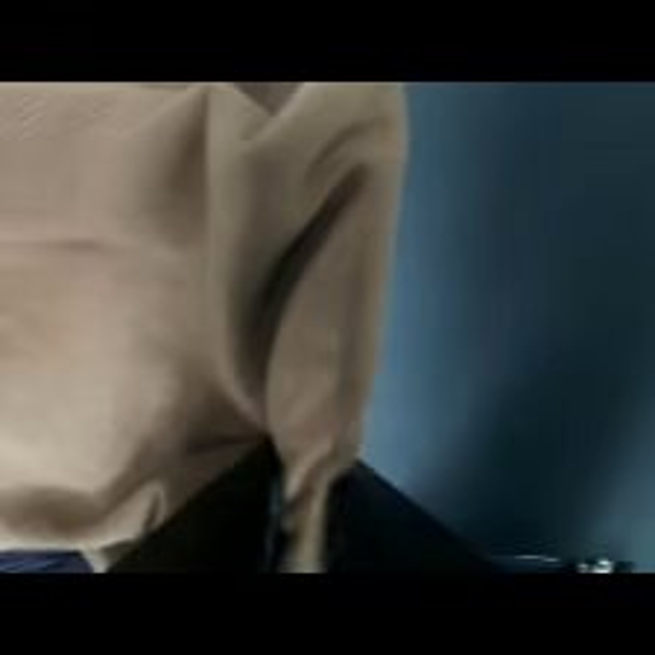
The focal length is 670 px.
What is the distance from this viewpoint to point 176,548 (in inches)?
4.02

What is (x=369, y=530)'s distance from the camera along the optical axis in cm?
11.5

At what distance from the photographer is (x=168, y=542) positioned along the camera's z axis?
10.4cm

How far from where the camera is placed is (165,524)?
0.364 ft

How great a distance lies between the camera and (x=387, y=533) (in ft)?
0.361

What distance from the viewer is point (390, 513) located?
0.390 feet

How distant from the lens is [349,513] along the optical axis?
12.8cm

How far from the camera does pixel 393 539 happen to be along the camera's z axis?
0.355 ft

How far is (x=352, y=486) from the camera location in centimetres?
13.3
